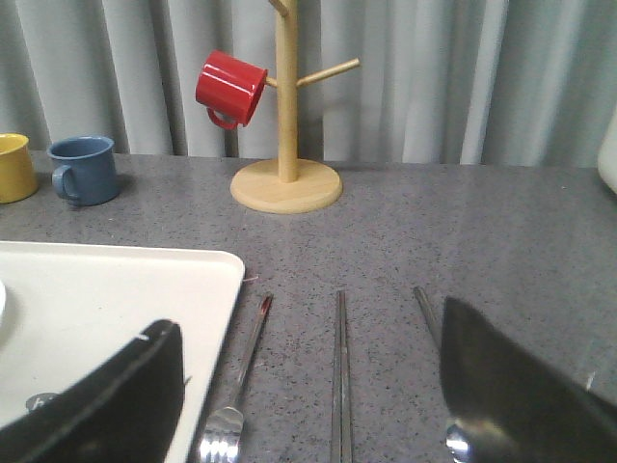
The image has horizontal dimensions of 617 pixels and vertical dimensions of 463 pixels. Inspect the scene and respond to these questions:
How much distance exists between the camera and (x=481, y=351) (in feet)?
0.307

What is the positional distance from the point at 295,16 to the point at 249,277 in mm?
287

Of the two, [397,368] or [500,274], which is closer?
[397,368]

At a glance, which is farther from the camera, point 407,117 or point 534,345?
point 407,117

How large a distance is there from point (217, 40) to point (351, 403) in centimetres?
52.9

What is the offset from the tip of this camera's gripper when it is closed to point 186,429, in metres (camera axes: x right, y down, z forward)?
(-0.083, 0.108, 0.204)

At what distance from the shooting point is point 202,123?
708mm

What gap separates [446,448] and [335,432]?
0.073 metres

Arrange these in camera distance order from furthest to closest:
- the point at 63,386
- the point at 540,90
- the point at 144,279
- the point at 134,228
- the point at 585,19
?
the point at 540,90 → the point at 585,19 → the point at 134,228 → the point at 144,279 → the point at 63,386

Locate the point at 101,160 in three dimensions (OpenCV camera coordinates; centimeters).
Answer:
(-24.5, -7.2, 57.5)

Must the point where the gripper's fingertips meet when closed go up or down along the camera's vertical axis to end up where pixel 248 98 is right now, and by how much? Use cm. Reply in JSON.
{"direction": "up", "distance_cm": 17.3}

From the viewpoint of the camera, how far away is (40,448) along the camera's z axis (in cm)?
6.5

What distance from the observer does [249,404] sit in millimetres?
339

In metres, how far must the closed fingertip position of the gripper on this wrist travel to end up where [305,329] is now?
0.294

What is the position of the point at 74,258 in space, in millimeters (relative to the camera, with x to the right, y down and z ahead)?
(-234, 39, 485)

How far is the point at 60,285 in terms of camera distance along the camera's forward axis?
1.478 feet

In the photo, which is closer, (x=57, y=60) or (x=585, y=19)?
(x=585, y=19)

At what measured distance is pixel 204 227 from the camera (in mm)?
545

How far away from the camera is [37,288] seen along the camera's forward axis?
0.446 m

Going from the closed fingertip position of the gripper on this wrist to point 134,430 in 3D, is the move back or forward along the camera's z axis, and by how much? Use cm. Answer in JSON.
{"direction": "back", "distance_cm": 2.9}

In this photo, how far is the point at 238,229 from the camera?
1.785 ft

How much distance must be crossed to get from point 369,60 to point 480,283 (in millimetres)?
350

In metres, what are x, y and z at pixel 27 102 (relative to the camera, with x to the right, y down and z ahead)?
(-0.423, -0.179, 0.729)

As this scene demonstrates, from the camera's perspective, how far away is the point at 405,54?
25.15 inches

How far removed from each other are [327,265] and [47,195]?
1.250 ft

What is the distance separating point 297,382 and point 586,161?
1.906ft

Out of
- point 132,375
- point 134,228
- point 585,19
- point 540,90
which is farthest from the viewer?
point 540,90
